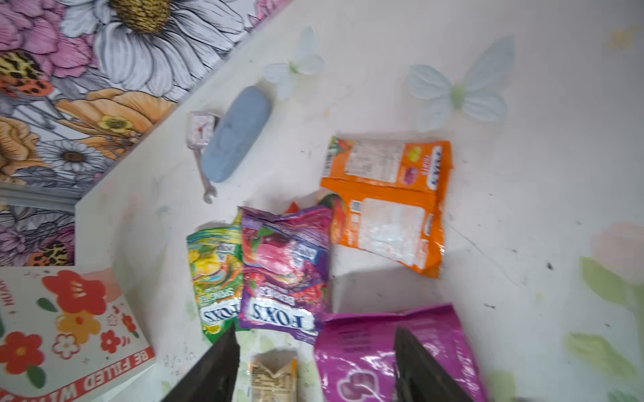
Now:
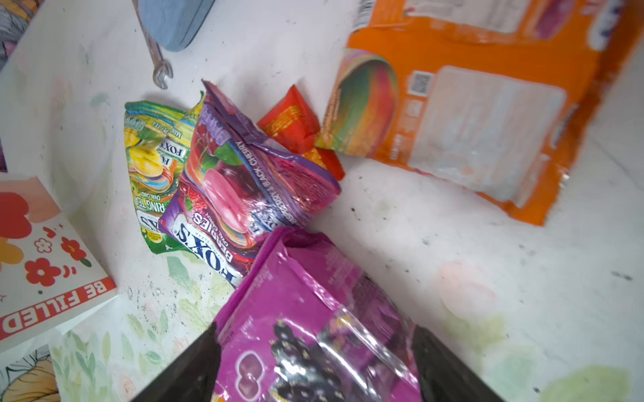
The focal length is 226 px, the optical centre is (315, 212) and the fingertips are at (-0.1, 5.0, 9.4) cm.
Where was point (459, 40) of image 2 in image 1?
[370, 186]
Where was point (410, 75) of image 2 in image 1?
[350, 202]
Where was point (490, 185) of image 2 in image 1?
[401, 257]
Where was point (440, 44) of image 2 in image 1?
[362, 188]
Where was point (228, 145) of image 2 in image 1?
[263, 226]
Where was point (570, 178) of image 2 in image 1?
[445, 250]
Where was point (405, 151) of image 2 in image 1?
[355, 240]
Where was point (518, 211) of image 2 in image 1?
[421, 270]
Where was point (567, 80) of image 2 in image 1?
[423, 203]
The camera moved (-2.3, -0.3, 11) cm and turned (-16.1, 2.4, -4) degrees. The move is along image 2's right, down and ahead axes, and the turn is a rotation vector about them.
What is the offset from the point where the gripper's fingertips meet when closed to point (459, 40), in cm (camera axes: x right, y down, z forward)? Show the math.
In image 1: (370, 186)
Lens distortion: small
With the camera's turn undone = (370, 186) rotated by (16.1, -2.4, 4) degrees = (368, 122)
Parallax in x = 368 - 459 = -91 px
Pixels from centre = 368 - 315 = 53 px
Depth = (focal length * move right - pixels from centre * move ahead) / parallax = (226 * (-2.3) - 53 * 11) / (-91) = (-519.8 - 583) / (-91) = -1102.8 / (-91) = 12.1 cm
Right of the camera ≈ 7.7 cm
Down from the camera ≈ -8.7 cm
From the fingertips = (right, down, depth) - fingertips = (7.7, -8.7, 12.1) - (-0.1, 5.0, 9.4) = (7.8, -13.7, 2.7) cm
Would the fingertips close on that exact spot? no
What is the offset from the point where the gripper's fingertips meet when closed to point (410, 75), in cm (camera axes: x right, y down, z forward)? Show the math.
In image 1: (350, 202)
Lens distortion: small
With the camera's turn undone = (350, 202) rotated by (16.1, -2.4, 4) degrees = (345, 138)
Parallax in x = 345 - 410 = -65 px
Pixels from centre = 345 - 315 = 30 px
Depth = (focal length * move right - pixels from centre * move ahead) / parallax = (226 * (-2.3) - 30 * 11) / (-65) = (-519.8 - 330) / (-65) = -849.8 / (-65) = 13.1 cm
Right of the camera ≈ 5.5 cm
Down from the camera ≈ -7.5 cm
From the fingertips = (right, down, depth) - fingertips = (5.5, -7.5, 13.1) - (-0.1, 5.0, 9.4) = (5.6, -12.5, 3.7) cm
Would the fingertips close on that exact spot? no
